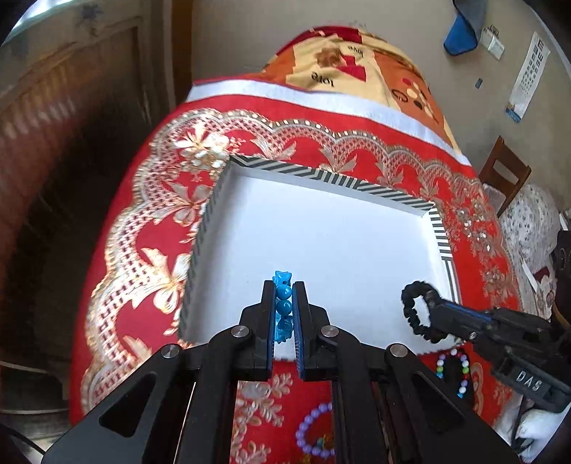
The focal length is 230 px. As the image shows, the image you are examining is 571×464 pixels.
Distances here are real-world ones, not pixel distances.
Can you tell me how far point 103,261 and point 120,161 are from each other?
1.046 feet

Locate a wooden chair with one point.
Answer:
[506, 175]

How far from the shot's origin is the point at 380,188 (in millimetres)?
303

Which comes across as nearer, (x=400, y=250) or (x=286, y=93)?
(x=400, y=250)

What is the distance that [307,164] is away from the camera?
1.128 ft

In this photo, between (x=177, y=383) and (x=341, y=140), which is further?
(x=341, y=140)

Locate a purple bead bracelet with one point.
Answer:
[314,431]

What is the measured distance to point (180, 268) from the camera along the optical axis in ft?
0.73

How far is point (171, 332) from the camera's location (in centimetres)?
18.6

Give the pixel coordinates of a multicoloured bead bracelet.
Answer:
[455,369]

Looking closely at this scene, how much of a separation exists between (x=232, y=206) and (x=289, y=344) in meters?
0.17

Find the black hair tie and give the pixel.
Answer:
(416, 310)

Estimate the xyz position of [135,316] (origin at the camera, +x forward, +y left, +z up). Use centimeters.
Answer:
(18.3, 15.5, -8.7)

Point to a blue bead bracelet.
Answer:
(284, 307)

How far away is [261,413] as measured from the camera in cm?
16.2

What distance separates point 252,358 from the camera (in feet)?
0.23

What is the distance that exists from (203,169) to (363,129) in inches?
11.50

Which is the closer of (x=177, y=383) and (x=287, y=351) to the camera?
(x=177, y=383)

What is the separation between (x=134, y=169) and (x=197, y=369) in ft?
1.06

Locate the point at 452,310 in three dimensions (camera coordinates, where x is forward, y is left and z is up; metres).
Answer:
(0.117, -0.116, -0.054)

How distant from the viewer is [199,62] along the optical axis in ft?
1.76

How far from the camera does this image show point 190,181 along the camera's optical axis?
0.940ft

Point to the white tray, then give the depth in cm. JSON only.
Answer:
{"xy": [444, 244], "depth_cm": 27.9}
